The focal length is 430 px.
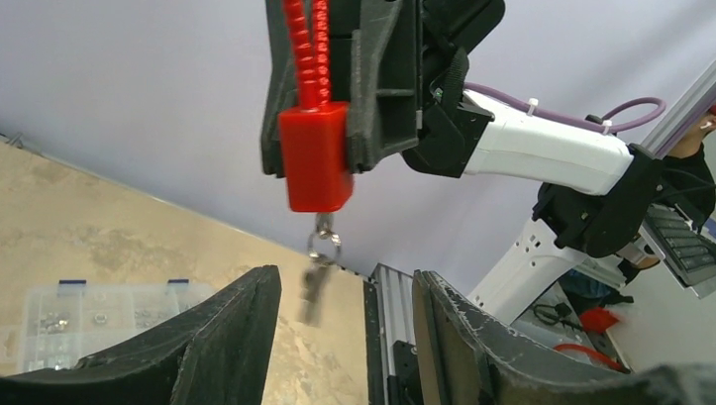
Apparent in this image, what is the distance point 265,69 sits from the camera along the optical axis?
26.87 inches

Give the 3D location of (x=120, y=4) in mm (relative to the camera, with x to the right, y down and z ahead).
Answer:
(-352, -293, 636)

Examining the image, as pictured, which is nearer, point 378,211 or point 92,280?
point 92,280

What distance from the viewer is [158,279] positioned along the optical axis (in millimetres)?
605

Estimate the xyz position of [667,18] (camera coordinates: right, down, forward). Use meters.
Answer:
(0.471, -0.280, 0.632)

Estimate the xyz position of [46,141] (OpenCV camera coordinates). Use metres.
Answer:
(-0.544, -0.107, 0.748)

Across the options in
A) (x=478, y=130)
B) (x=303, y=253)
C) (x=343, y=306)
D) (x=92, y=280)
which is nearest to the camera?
(x=478, y=130)

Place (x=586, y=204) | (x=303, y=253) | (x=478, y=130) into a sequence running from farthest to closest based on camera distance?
(x=303, y=253), (x=586, y=204), (x=478, y=130)

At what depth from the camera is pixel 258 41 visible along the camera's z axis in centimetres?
66.0

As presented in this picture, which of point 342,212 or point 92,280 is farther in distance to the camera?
point 342,212

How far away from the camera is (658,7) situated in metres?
0.625

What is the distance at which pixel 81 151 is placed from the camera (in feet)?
2.485

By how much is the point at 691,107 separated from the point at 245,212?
0.795m

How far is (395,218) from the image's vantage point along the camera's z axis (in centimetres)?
83.1

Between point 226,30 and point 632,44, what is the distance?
629 mm

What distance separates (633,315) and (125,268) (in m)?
3.142

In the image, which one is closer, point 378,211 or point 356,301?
point 356,301

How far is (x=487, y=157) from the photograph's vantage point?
341 millimetres

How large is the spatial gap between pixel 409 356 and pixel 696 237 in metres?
0.672

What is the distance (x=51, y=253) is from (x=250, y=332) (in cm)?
59.1

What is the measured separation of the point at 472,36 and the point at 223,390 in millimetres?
271

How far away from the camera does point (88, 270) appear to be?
0.566 meters

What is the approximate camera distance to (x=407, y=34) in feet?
0.622
